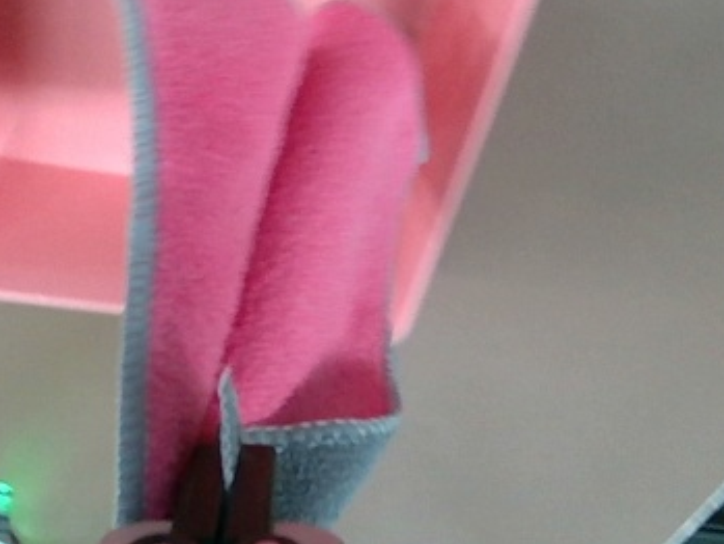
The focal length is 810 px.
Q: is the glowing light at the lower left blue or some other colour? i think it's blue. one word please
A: green
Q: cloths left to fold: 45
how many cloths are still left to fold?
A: 45 cloths
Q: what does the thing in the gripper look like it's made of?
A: it looks like a soft, fuzzy fabric, maybe microfiber.
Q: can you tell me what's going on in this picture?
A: a gripper at the bottom edge is holding a pink cloth with grey edging. behind it there's a pink plastic-looking bin on a plain greyish surface. a small green light glows near the lower left corner.
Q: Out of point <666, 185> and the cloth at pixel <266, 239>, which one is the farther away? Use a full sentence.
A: Measured from the camera, the farther of point <666, 185> and the cloth at pixel <266, 239> is point <666, 185>.
